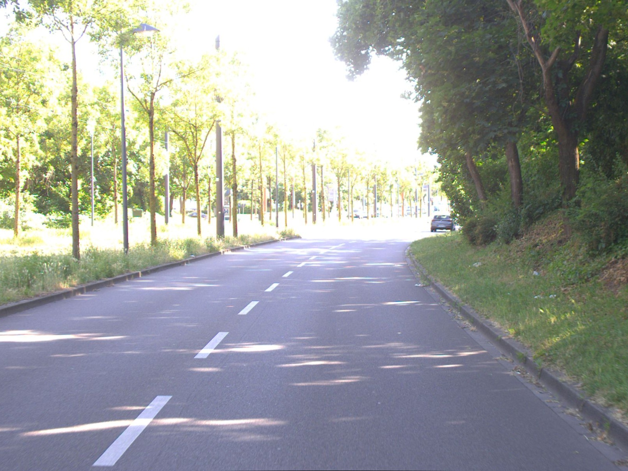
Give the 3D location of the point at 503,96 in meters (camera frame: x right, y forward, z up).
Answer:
(3.55, 25.15, 2.59)

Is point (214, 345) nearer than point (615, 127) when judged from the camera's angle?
Yes

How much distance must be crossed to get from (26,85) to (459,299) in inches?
1598

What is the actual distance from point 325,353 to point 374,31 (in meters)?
20.8

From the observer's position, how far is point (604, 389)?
33.8 ft

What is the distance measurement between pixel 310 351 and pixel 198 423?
213 inches

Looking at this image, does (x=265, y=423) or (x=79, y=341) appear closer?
(x=265, y=423)

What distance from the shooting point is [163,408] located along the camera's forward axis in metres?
10.5

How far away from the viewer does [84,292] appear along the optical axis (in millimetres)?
23778

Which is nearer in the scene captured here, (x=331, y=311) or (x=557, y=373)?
(x=557, y=373)

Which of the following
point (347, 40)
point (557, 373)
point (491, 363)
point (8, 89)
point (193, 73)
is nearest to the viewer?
point (557, 373)

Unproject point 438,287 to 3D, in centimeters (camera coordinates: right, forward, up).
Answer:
(260, 2803, -107)

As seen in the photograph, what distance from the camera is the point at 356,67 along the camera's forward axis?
37297 millimetres

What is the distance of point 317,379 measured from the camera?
12518 mm

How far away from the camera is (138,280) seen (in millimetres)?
29369

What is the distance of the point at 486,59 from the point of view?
2426cm

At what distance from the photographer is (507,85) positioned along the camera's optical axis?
80.7 feet

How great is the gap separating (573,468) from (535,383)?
4139mm

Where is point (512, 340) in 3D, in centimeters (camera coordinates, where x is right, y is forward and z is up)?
(223, 1508, -117)

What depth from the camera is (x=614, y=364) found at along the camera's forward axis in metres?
10.5

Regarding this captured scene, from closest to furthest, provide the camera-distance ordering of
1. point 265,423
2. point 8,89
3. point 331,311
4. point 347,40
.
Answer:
1. point 265,423
2. point 331,311
3. point 347,40
4. point 8,89

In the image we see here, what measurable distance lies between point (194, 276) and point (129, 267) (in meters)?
2.54

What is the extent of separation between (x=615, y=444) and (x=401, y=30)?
24.7 metres
